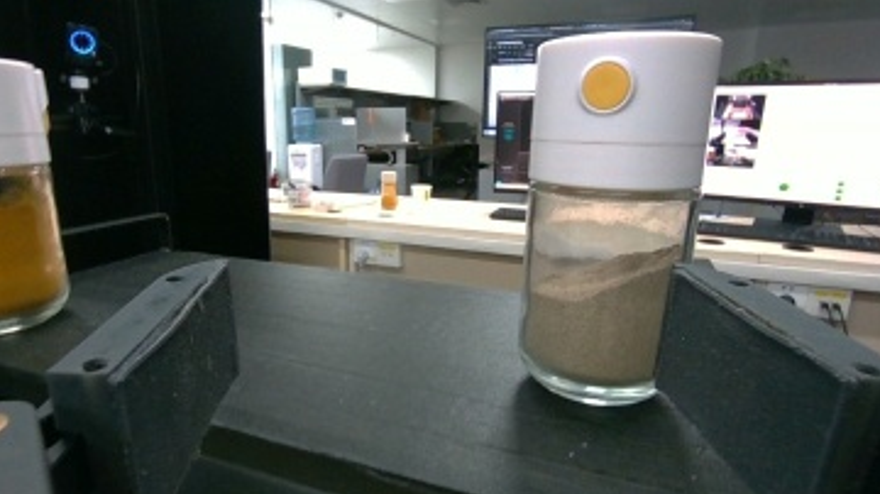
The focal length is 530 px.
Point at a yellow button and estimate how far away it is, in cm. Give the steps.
Location: (607, 89)
Edges: (607, 62), (607, 111)
Size in pixels = 111 - 62 = 49 px
Actual size ≈ 1.4 cm
Depth = focal length * actual size / size in pixels = 530 * 1.4 / 49 = 15.1 cm
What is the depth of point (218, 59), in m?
1.230
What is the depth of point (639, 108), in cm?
15.8
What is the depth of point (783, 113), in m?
1.428
